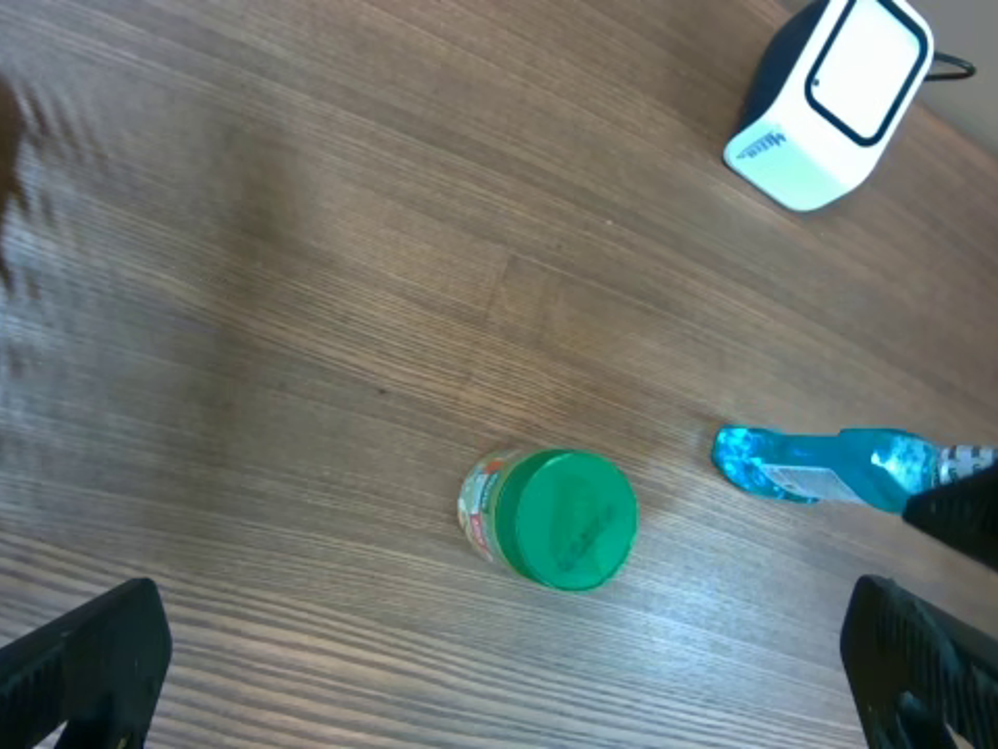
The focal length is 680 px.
Query: What's the distance from the claw tips to the blue mouthwash bottle?
Result: It's 29.8 cm.
Query: From the wrist camera, does the jar show up left or right of the gripper?
Result: Right, that's it.
Query: How much approach distance remains between the fingertips and the jar?
Result: Approximately 18.1 cm.
